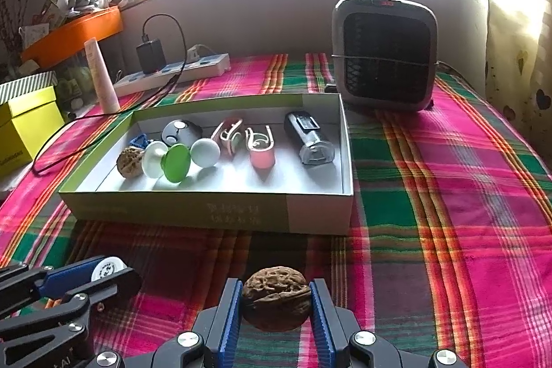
- to bring the brown walnut-like ball at (278, 293) to the walnut at (130, 159), closer to camera or farther from camera?
- Farther.
- Which direction, right or left, gets the box at (293, 197) over to the walnut at (130, 159)?
- Left.
- If the small heater at (384, 38) were picked up and set down at the walnut at (130, 159), which way would it have moved across the image: left or right?
- Left.
- How does the box at (293, 197) compare with the brown walnut-like ball at (278, 293) in distance from the camera? Answer farther or closer.
- Farther.
- For moving the small heater at (384, 38) to the brown walnut-like ball at (278, 293), state the direction in the image: up or down.
- Down.
- Is the brown walnut-like ball at (278, 293) wider than 0.52 inches across?
- Yes.
- Toward the walnut at (130, 159), does the brown walnut-like ball at (278, 293) need to move up or down in the image?
- Up.
